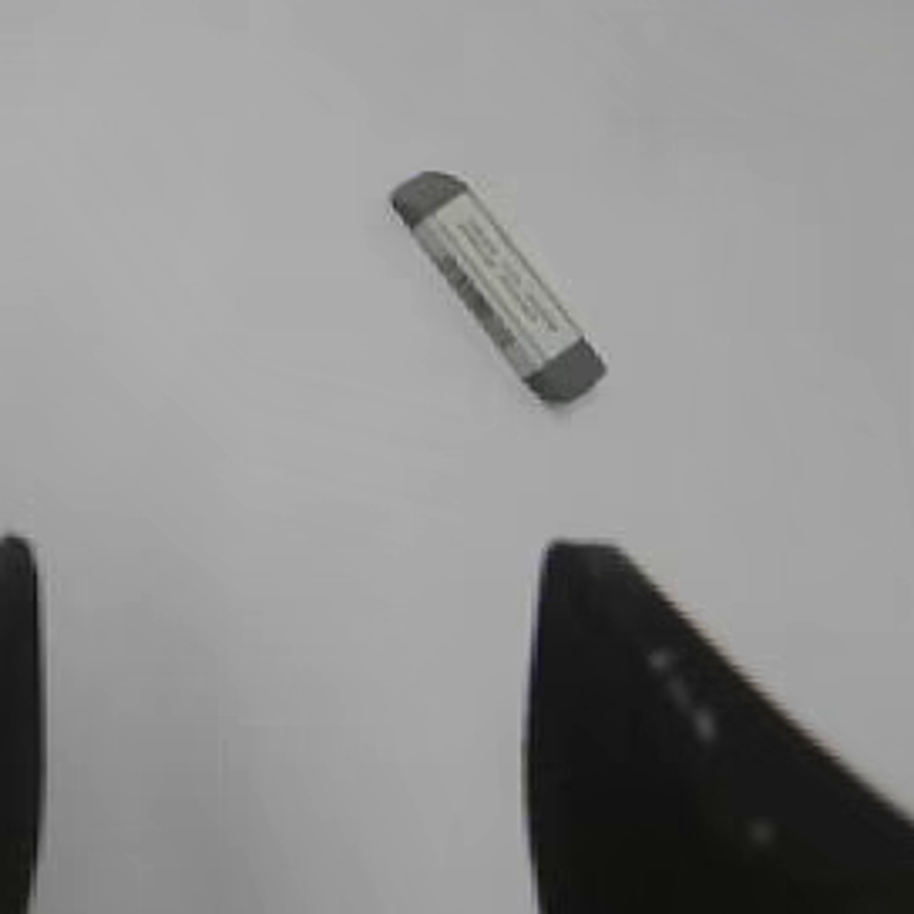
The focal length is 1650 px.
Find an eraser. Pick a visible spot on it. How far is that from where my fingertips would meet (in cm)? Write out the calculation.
Where the fingertips would meet: at (280, 656), depth ≈ 12.0 cm
Eraser: at (462, 236), depth ≈ 39.2 cm
Forward = object depth - fingertip depth = 39.2 - 12.0 = 27.2 cm
Right of the fingertips ≈ 4.8 cm
Down from the fingertips ≈ -2.8 cm
Straight-line distance = sqrt(forward^2 + right^2 + down^2) = sqrt(27.2^2 + 4.8^2 + (-2.8)^2) = 27.8 cm
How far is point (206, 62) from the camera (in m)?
0.40
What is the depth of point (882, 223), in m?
0.43
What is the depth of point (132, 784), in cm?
33.4
